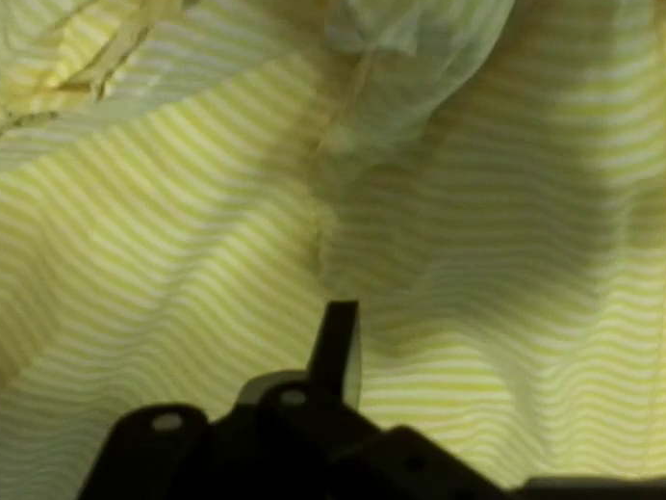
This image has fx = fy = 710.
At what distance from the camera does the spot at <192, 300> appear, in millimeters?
The camera is 346mm from the spot at <192, 300>.
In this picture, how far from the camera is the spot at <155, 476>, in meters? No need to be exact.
Roughly 0.10m.
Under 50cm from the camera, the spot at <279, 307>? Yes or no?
yes
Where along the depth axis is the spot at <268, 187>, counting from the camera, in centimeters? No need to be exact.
Around 32cm.
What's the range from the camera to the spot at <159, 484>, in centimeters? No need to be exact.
The camera is 10cm from the spot at <159, 484>.
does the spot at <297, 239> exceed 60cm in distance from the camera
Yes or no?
no
